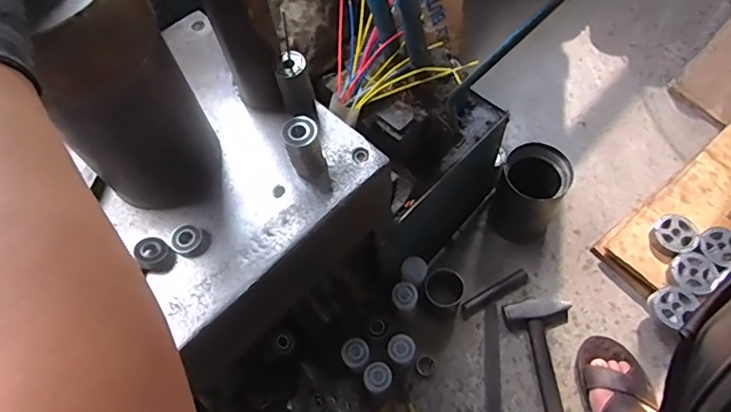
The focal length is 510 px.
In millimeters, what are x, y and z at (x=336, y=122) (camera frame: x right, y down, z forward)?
(-35, -102, 621)

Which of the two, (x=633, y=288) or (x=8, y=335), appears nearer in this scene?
(x=8, y=335)

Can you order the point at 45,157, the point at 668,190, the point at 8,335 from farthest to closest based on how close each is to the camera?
1. the point at 668,190
2. the point at 45,157
3. the point at 8,335

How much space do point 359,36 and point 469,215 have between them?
44.9 centimetres

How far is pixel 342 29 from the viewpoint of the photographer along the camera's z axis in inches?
28.61

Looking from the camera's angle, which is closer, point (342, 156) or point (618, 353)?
point (342, 156)

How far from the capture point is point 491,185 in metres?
0.991

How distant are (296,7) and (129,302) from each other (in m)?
0.613

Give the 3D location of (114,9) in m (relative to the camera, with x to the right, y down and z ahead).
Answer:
(-0.192, -0.150, 0.393)

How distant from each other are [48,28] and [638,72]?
1.222 meters

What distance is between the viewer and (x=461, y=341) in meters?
0.912

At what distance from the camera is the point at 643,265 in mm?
917

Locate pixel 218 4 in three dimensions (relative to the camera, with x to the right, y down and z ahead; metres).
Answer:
(-0.144, -0.198, 0.504)

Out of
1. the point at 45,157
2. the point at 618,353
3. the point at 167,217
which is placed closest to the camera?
the point at 45,157

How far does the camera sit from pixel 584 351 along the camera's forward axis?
0.874 m

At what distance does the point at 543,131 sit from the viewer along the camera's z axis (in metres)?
1.126

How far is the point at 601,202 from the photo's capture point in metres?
1.025

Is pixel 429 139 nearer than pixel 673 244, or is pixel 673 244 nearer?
pixel 429 139

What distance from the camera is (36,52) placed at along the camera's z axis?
0.366 m

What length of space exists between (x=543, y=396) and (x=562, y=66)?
748mm

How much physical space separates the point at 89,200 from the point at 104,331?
0.349 feet

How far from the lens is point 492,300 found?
0.937 meters

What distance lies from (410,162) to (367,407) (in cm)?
42.0
